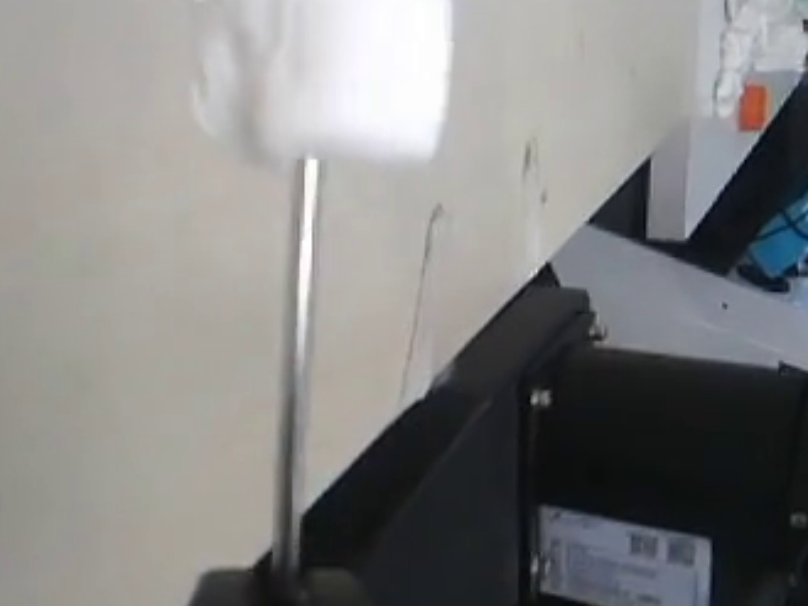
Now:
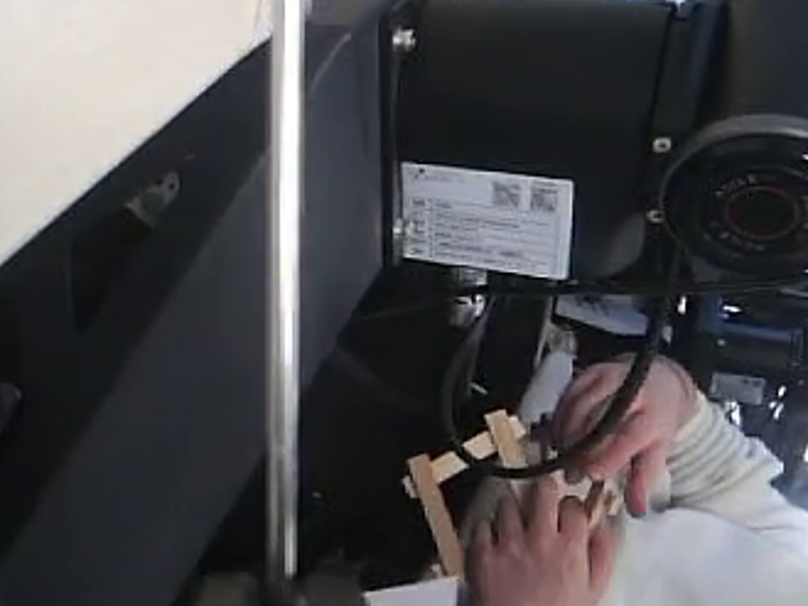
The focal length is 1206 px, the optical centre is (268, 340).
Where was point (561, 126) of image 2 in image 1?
[696, 489]
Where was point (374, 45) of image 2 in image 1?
[513, 405]
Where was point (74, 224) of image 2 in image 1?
out of view
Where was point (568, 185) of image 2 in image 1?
[706, 541]
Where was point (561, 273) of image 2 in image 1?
out of view
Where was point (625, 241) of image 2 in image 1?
[765, 598]
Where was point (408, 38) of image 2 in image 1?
[546, 397]
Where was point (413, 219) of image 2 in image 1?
[550, 558]
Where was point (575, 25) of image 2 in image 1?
[710, 393]
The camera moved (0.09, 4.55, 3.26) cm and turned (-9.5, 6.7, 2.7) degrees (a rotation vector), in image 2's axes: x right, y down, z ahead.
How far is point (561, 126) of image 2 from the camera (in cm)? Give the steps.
In image 1: (696, 489)
Lens distortion: small
With the camera's turn undone = (696, 489) rotated by (9.5, -6.7, -2.7) degrees = (542, 270)
Disparity in y = 270 − 126 = 144 px
Pixels from centre = 270 − 340 = -70 px
Depth = (focal length × move down − pixels from centre × move ahead) ÷ disparity = (1206 × 4.55 − (-70) × 3.26) ÷ 144 = (5487.3 − (-228.2)) ÷ 144 = 5715.5 ÷ 144 = 39.7 cm
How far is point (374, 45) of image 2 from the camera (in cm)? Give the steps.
In image 1: (513, 405)
Lens distortion: small
With the camera's turn undone = (513, 405) rotated by (9.5, -6.7, -2.7) degrees = (368, 197)
Disparity in y = 197 − 45 = 152 px
Pixels from centre = 197 − 340 = -143 px
Depth = (focal length × move down − pixels from centre × move ahead) ÷ disparity = (1206 × 4.55 − (-143) × 3.26) ÷ 152 = (5487.3 − (-466.18)) ÷ 152 = 5953.48 ÷ 152 = 39.2 cm
